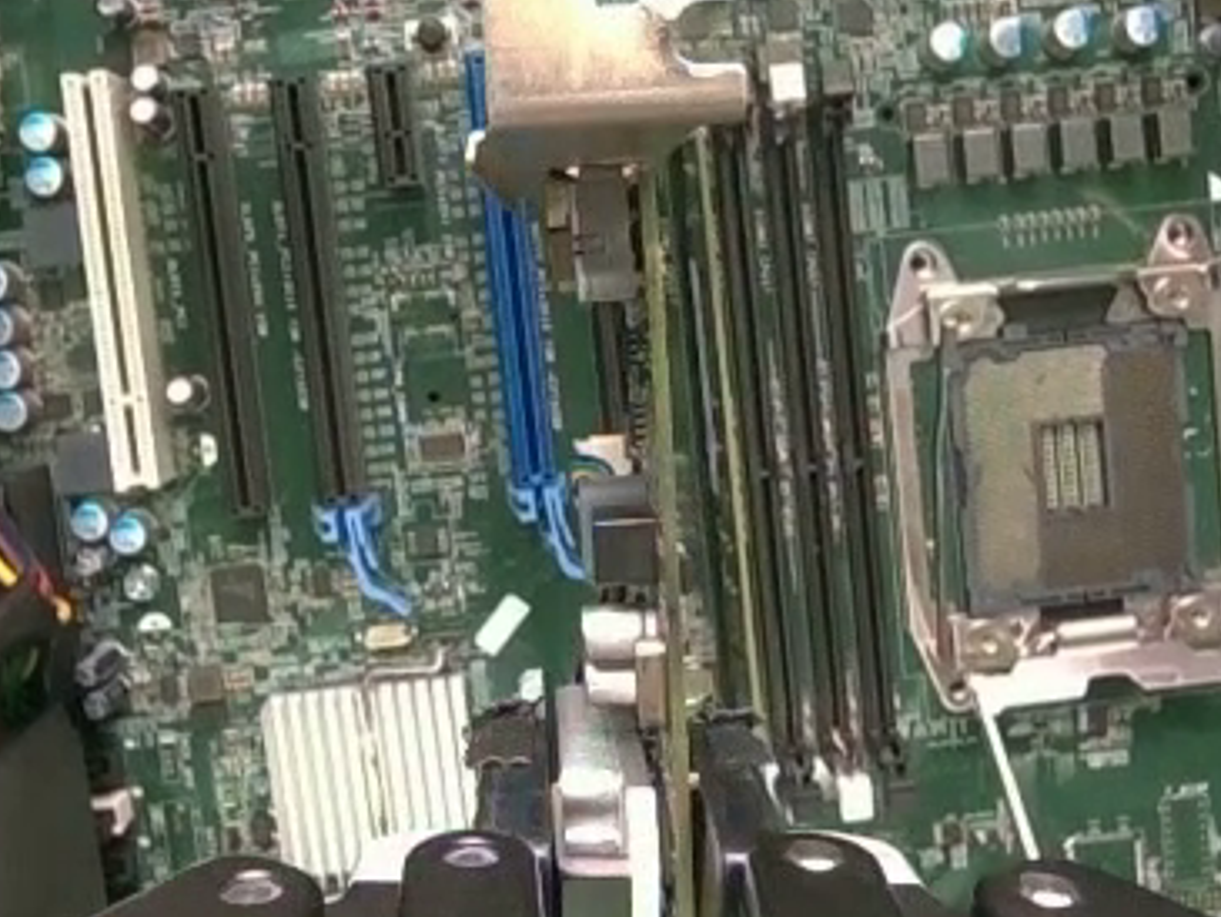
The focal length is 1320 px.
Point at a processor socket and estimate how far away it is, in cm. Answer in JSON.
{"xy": [1075, 463], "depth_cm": 28.3}
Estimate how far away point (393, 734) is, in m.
0.283
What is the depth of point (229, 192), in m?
0.278
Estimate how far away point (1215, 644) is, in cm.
28.1
